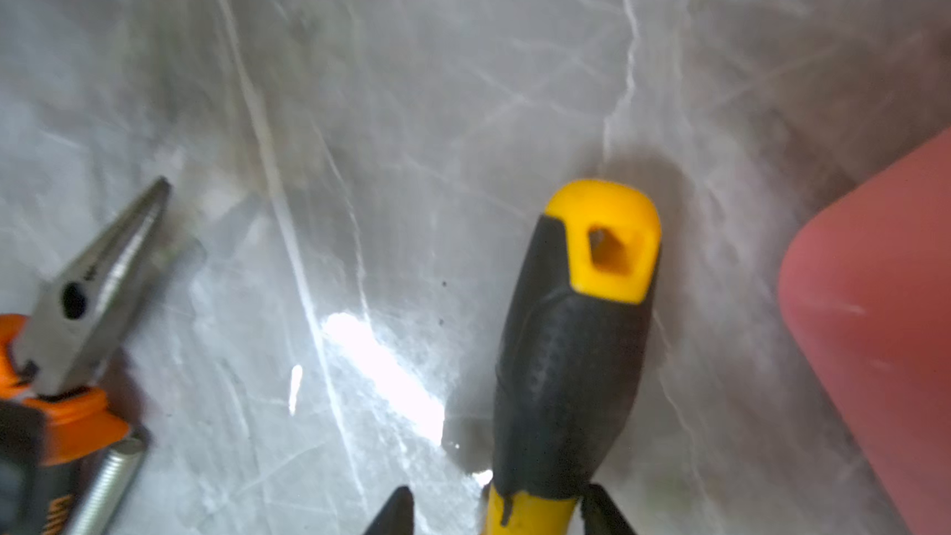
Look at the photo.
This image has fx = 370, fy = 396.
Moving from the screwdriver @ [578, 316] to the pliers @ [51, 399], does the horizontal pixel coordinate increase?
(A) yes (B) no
(B) no
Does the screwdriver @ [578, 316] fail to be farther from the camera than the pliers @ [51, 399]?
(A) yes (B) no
(A) yes
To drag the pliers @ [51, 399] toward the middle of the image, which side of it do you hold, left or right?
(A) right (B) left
(A) right
